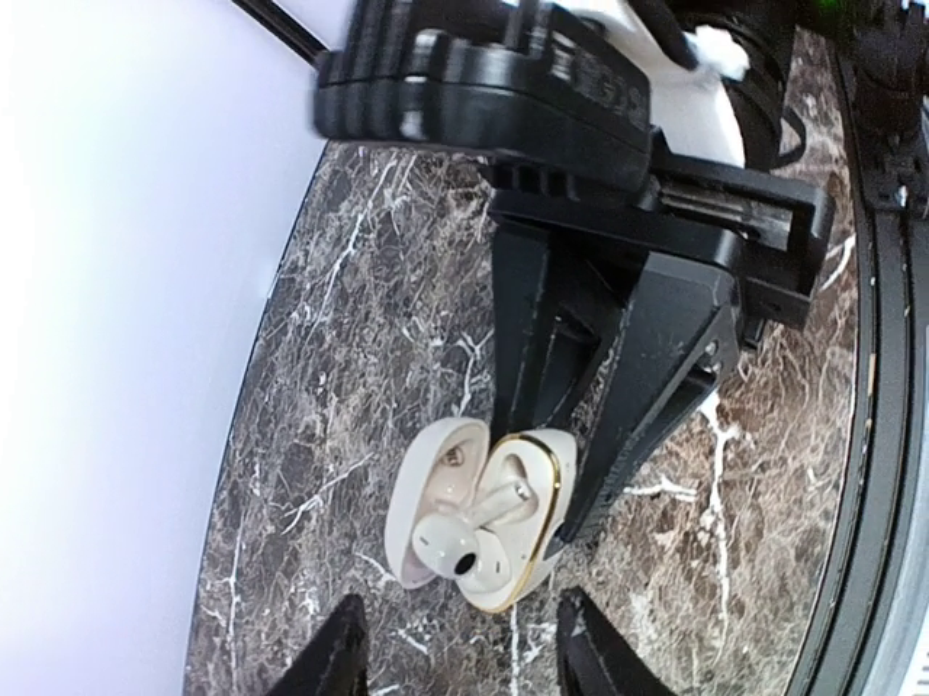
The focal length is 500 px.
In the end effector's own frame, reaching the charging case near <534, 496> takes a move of 1.8 cm to the right, 0.6 cm up and 3.0 cm forward.
